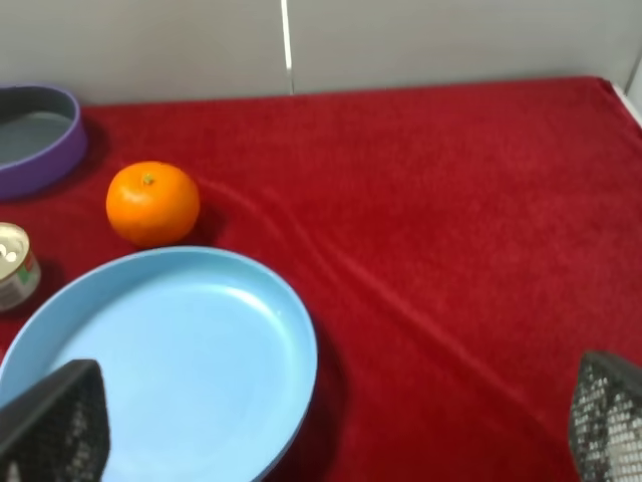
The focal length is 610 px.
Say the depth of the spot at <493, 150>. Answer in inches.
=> Roughly 23.9 inches.
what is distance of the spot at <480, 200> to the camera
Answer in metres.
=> Roughly 0.557 metres.
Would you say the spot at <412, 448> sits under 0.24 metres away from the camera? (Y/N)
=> N.
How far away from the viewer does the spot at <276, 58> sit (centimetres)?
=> Roughly 67.0 centimetres.
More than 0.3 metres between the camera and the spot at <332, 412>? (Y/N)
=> Y.
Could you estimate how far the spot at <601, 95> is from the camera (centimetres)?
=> Roughly 67.1 centimetres.
